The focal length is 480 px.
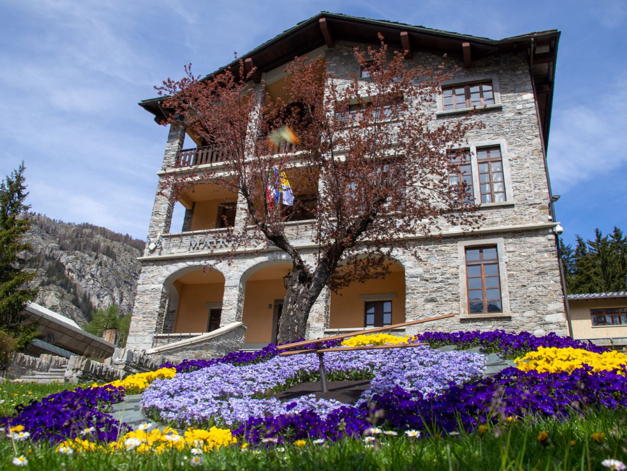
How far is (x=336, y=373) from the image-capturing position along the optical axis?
24.3 ft

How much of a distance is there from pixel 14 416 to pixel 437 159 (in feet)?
32.4

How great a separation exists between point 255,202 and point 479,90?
856 centimetres

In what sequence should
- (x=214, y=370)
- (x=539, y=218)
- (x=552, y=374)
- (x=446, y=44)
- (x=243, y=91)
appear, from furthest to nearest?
(x=243, y=91)
(x=446, y=44)
(x=539, y=218)
(x=214, y=370)
(x=552, y=374)

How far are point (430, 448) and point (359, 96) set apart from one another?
902 centimetres

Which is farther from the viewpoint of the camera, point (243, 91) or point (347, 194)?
point (243, 91)

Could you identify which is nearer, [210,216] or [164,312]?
[164,312]

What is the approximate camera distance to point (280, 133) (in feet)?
46.0

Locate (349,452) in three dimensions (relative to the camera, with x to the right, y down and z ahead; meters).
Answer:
(0.18, 1.09, 2.43)

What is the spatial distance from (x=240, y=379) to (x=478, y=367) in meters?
3.27

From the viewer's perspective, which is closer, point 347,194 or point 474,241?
point 347,194

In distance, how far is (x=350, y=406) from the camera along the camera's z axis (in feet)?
14.4

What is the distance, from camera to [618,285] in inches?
1159

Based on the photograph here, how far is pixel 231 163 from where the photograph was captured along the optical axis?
1200cm

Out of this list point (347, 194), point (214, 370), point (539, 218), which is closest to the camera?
point (214, 370)

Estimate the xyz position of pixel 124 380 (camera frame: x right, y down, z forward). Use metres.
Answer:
(-2.91, 2.23, 7.42)

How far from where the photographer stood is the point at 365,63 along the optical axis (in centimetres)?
1251

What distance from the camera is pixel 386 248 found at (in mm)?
14742

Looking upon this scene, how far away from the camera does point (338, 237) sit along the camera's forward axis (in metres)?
10.3

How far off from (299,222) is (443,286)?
200 inches

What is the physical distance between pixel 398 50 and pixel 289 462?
687 inches

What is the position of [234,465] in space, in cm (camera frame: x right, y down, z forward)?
(-40, 116, 243)

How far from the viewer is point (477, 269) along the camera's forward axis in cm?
1378
